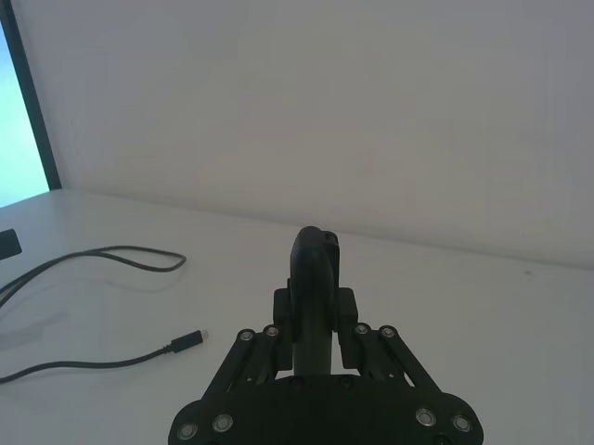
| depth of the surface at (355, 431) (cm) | 9.9 |
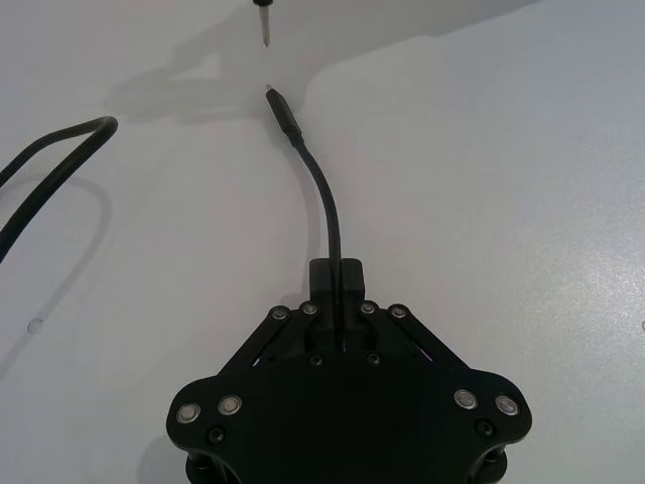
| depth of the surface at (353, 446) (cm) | 9.4 |
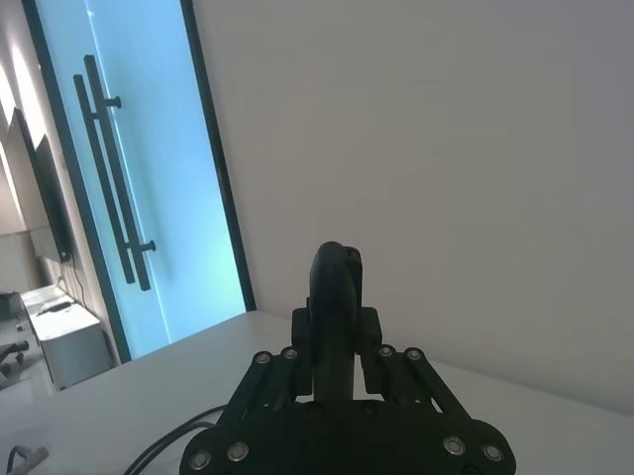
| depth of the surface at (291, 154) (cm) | 70.3 |
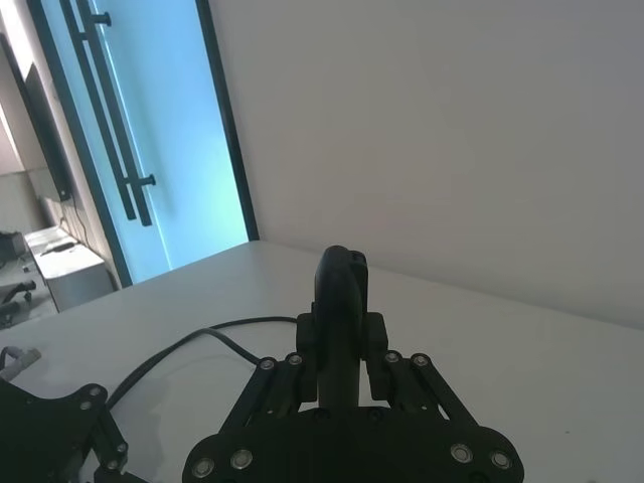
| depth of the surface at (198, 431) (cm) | 32.8 |
